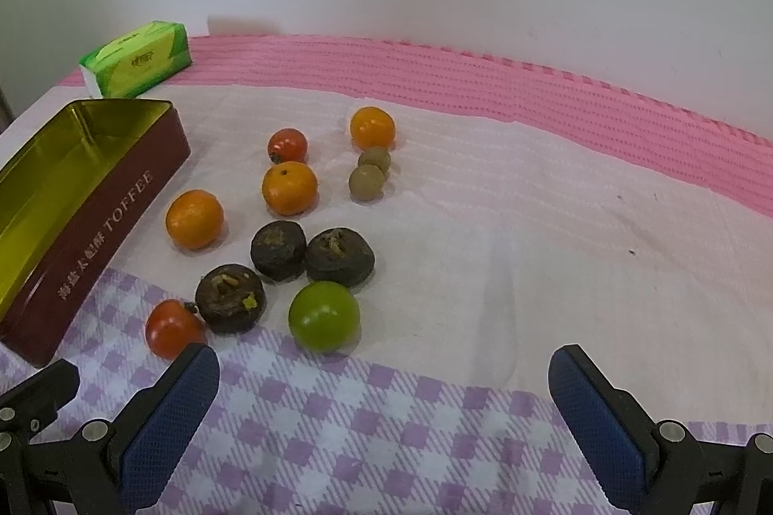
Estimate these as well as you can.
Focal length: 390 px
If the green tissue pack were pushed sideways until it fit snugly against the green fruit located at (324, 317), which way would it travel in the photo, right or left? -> right
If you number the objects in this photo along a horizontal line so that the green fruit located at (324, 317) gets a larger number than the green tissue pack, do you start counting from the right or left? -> left
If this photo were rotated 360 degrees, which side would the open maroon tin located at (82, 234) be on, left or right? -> left
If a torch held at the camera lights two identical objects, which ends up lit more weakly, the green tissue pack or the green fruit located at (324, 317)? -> the green tissue pack
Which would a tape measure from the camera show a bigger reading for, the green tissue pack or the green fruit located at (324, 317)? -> the green tissue pack
